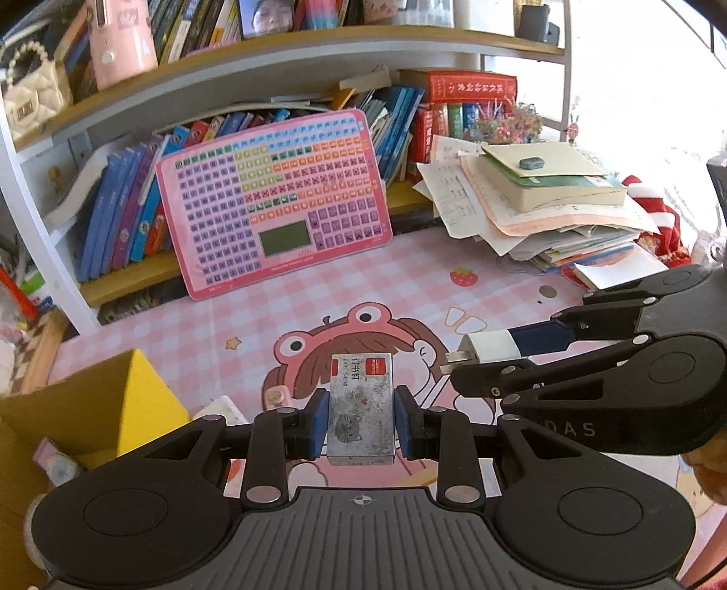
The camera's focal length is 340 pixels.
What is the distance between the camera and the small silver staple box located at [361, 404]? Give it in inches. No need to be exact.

6 inches

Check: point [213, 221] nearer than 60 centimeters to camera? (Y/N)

Y

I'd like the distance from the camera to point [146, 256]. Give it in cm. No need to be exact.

49 centimeters

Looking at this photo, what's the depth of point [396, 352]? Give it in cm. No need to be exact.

36 centimeters

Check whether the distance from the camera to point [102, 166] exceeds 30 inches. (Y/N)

N

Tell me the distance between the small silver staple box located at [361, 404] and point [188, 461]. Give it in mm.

90 millimeters

